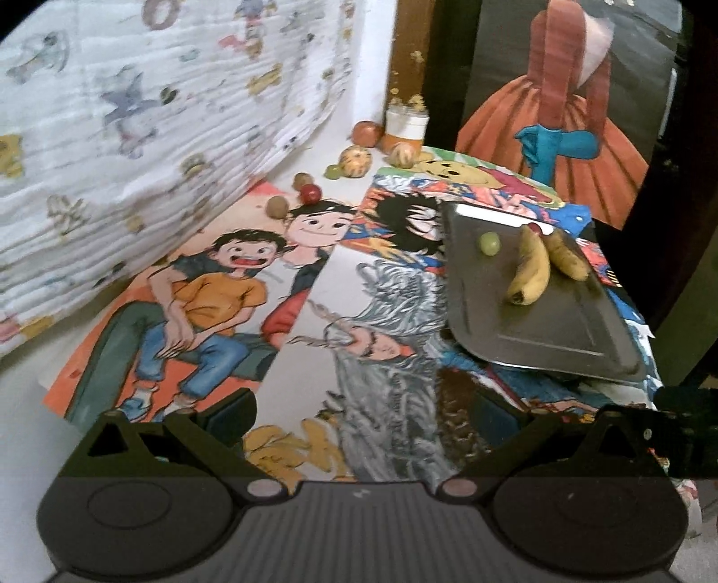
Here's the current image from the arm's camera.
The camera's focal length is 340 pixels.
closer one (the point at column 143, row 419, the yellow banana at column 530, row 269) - the point at column 143, row 419
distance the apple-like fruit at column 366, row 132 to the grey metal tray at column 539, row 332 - 0.55 m
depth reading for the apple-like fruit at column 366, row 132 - 0.63 m
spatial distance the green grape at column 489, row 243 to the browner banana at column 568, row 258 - 0.10 m
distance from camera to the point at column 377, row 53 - 0.57 m
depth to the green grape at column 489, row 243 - 0.35 m
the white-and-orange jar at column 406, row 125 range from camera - 0.57 m
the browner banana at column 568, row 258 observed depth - 0.33 m
